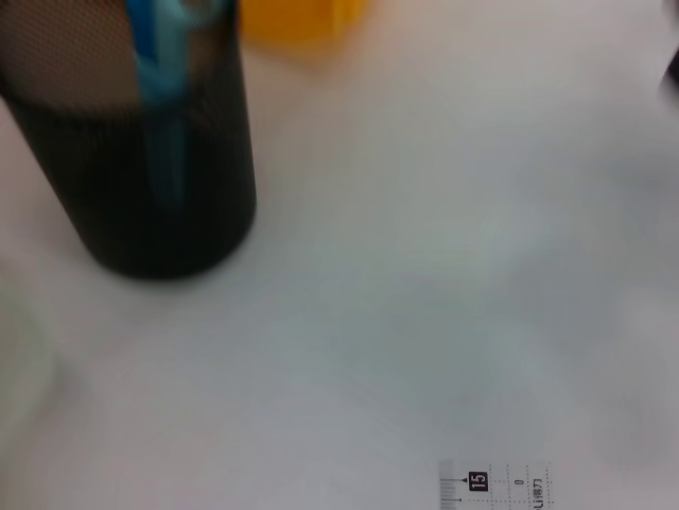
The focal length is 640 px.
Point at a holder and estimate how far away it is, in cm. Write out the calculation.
Location: (137, 159)
Edges: (25, 140), (250, 140)
Size in the image = 250 - 25 = 225 px
Physical size ≈ 7.6 cm
Distance = focal length × physical size / size in the image = 640 × 7.6 / 225 = 21.6 cm
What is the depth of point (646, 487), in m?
0.250
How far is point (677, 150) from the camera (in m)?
0.329
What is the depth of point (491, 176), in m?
0.316
